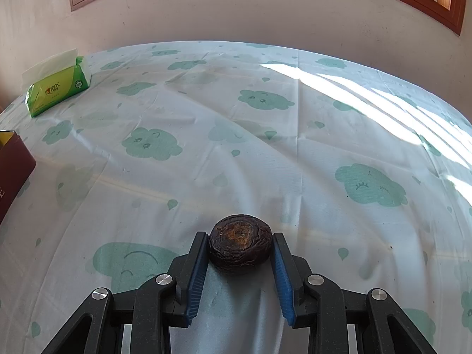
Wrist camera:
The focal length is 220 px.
1. What's the z-distance of the dark wrinkled fruit from the camera in inches? No need to be exact. Say it as you would aloud.
Four inches
2. Does the dark wrinkled fruit measure less than 0.54 inches from side to side?
No
